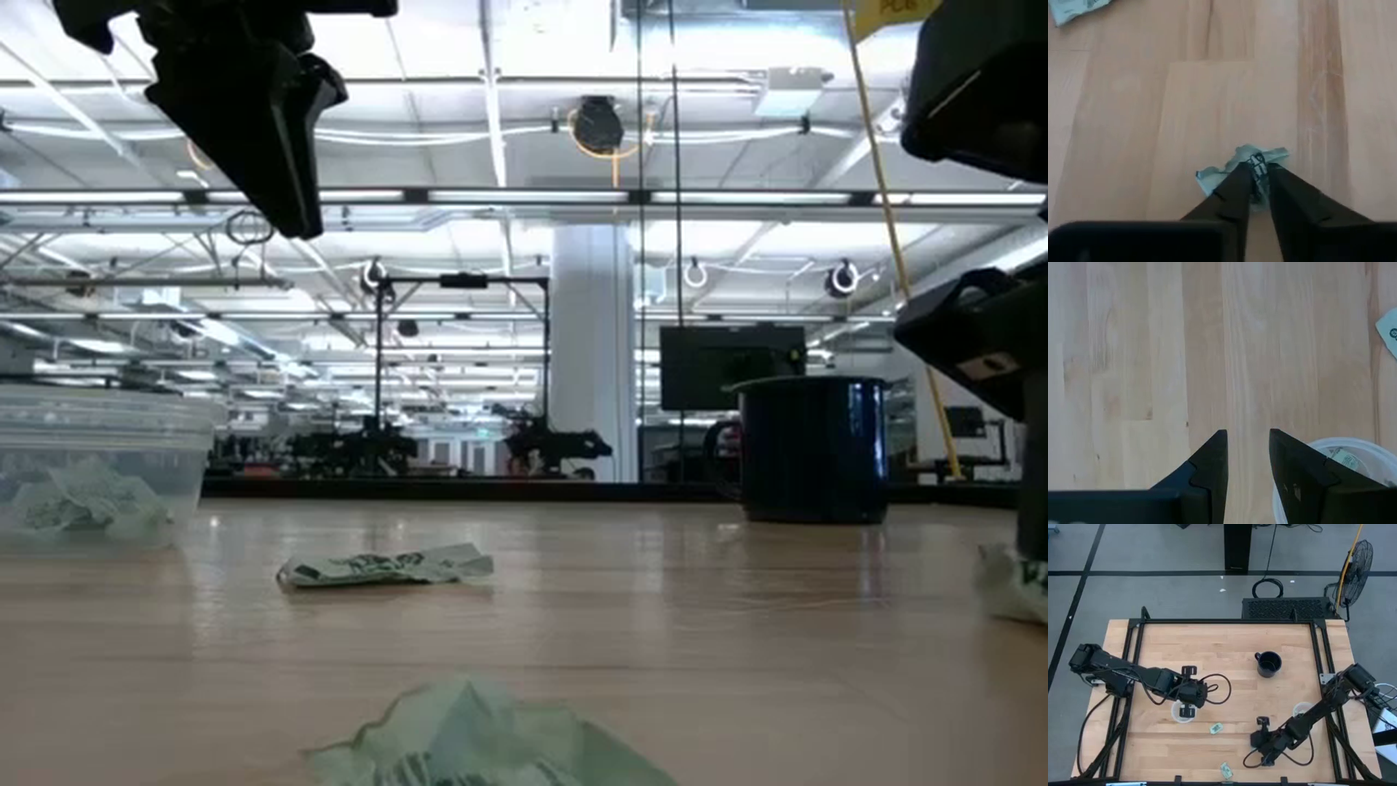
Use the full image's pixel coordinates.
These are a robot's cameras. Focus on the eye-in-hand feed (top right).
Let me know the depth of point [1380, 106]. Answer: 8.5 cm
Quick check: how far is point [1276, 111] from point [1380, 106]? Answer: 4.0 cm
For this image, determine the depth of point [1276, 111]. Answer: 8.4 cm
